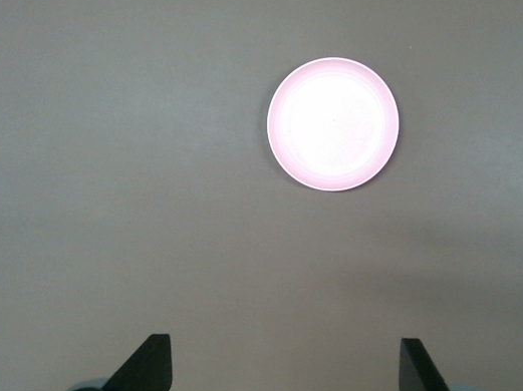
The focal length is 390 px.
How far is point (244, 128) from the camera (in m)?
0.616
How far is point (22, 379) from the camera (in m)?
0.684
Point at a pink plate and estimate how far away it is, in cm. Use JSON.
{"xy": [332, 118], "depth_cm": 60.1}
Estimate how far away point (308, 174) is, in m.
0.608
